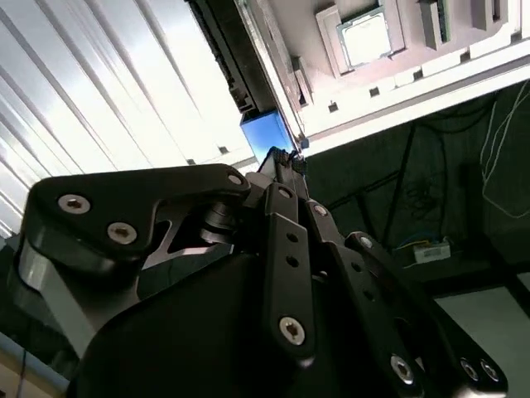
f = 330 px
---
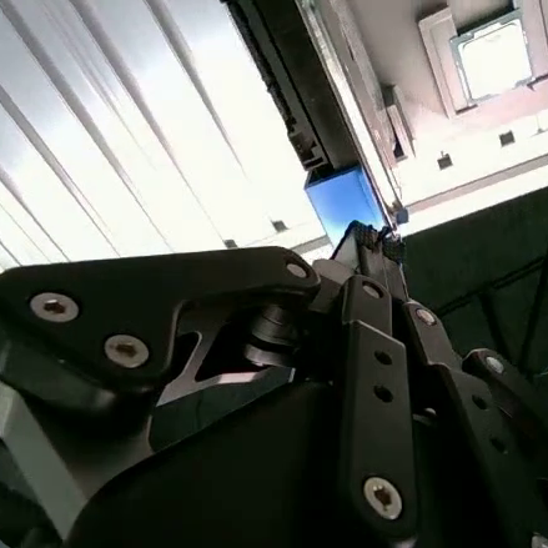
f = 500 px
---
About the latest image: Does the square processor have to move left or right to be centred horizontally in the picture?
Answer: Left.
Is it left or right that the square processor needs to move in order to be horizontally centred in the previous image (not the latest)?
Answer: Left.
